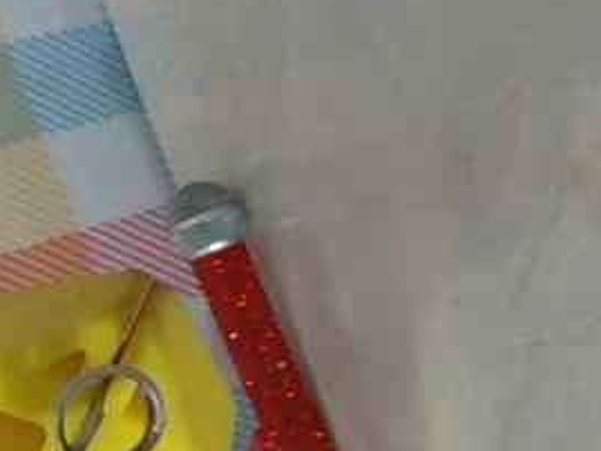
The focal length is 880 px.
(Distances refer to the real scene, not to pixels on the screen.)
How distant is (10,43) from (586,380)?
0.653 metres

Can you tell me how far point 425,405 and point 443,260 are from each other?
0.320 feet

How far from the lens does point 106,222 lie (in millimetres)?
794

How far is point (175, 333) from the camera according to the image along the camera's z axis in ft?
0.479

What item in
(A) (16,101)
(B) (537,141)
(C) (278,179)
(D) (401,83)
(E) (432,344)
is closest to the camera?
(B) (537,141)

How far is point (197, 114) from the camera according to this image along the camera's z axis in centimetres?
62.0

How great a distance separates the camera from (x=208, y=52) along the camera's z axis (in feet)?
1.833

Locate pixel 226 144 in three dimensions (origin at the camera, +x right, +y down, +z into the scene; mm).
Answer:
(-46, -52, 584)

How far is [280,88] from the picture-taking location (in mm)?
475

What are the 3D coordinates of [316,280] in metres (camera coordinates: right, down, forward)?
(0.010, 0.033, 0.517)

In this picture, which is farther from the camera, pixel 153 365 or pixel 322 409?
pixel 322 409

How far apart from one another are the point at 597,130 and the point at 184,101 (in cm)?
42.5

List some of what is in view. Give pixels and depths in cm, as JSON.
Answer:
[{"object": "red stick", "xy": [262, 382], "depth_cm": 57.6}]

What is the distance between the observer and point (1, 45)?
0.808 m

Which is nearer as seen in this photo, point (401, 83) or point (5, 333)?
point (5, 333)

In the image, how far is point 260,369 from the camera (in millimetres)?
577

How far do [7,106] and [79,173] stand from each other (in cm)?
8.1

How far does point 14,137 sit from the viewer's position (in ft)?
2.597
